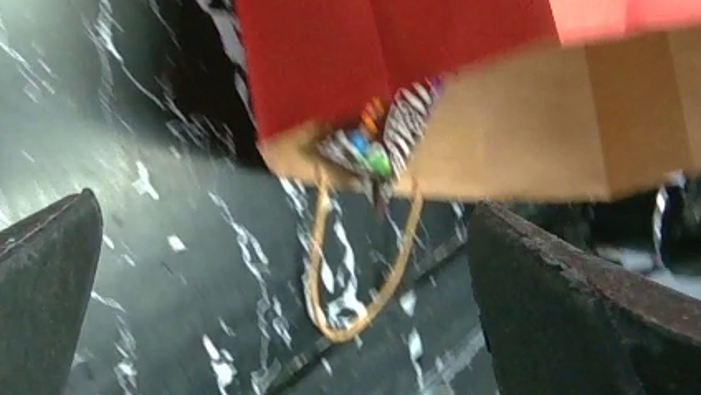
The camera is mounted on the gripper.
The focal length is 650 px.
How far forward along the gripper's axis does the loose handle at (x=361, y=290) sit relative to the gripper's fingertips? about 0.092 meters
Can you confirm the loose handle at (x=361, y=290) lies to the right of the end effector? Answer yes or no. yes
